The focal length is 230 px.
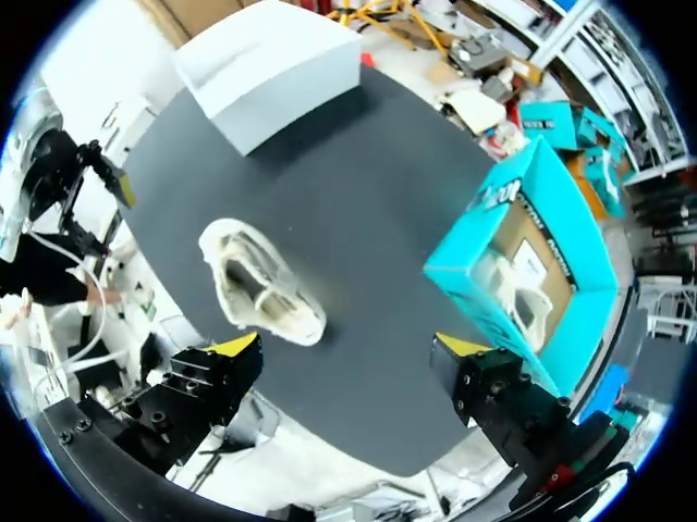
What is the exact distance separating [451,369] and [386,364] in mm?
328

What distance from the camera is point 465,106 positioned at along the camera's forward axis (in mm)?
987

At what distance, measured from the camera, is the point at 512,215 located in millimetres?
383

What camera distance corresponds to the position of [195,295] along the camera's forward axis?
1.248ft

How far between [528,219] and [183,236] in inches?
28.75

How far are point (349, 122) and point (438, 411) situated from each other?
61.2cm

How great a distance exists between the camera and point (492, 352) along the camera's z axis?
72mm

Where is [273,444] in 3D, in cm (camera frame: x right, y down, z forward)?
(-48.1, 120.1, 106.5)

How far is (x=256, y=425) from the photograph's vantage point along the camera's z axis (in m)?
0.80

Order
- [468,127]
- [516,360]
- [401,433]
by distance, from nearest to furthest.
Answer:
[516,360], [401,433], [468,127]

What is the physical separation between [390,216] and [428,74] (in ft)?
5.00

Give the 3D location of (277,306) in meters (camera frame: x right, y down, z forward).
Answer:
(-0.115, 0.077, 0.354)

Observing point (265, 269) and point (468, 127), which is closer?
point (265, 269)

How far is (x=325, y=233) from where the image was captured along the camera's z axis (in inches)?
15.18

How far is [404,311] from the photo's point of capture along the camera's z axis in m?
0.38

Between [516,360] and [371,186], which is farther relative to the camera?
[371,186]

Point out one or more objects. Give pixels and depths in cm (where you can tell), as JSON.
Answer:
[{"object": "shoe", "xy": [263, 287]}, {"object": "shoebox", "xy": [492, 233]}, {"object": "white box", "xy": [273, 67], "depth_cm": 25.2}]

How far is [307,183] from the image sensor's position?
1.276 feet
